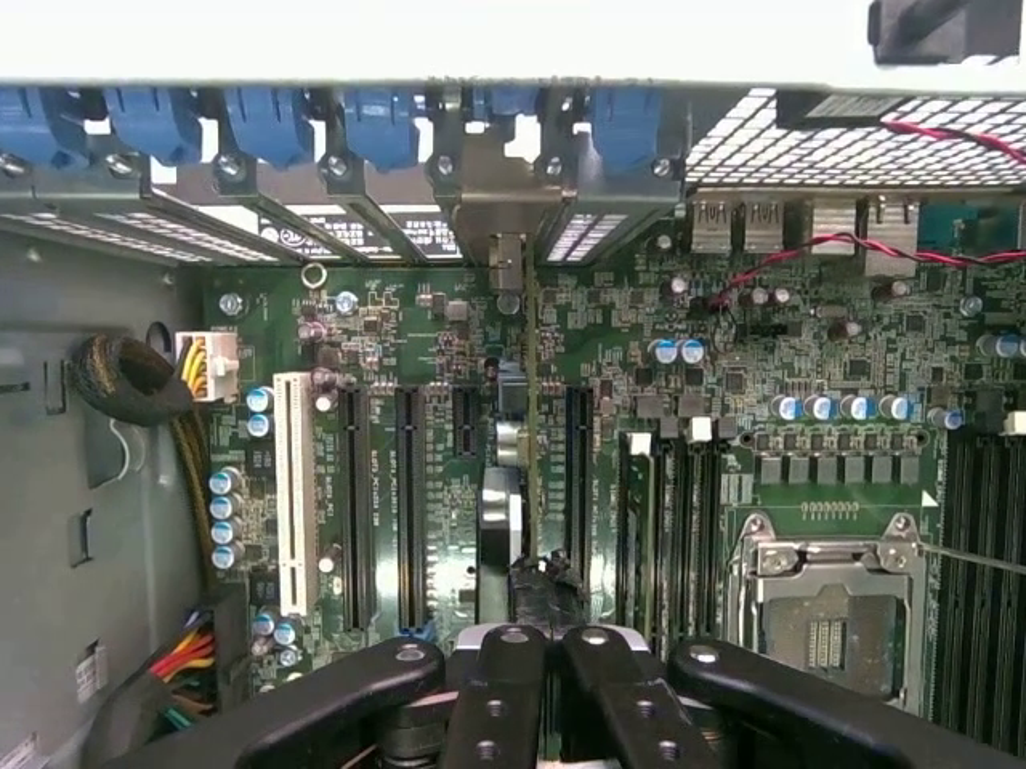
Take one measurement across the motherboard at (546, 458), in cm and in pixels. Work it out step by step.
True size ≈ 27.5 cm
Edge pixels: (211, 447), (950, 472)
Size in the image = √((950 − 211)² + (472 − 447)²) = 739 px
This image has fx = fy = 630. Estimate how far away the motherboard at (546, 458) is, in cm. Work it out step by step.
Depth = focal length × true size / size in the image = 630 × 27.5 / 739 = 23.4 cm
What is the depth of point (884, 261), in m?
0.200
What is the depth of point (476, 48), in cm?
7.6
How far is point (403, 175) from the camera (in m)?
0.119
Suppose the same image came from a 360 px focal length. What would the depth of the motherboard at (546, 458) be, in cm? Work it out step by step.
Depth = focal length × true size / size in the image = 360 × 27.5 / 739 = 13.4 cm
